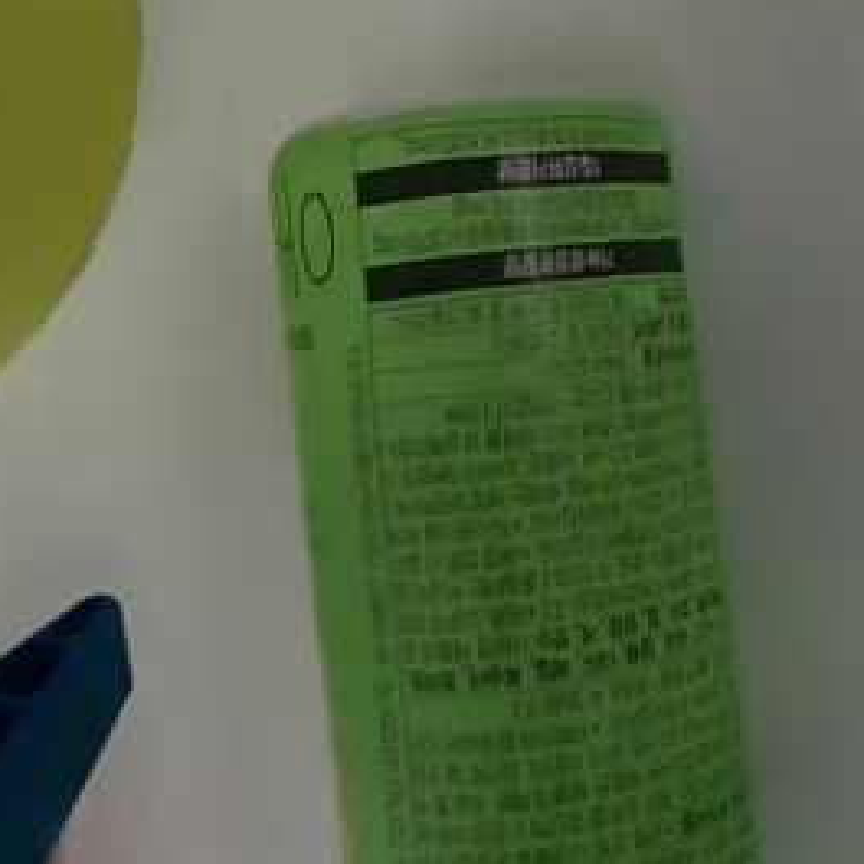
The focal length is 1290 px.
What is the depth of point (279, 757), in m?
0.250
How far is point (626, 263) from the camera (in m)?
0.178
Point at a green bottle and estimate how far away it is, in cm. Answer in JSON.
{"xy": [525, 607], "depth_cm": 16.7}
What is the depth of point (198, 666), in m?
0.258
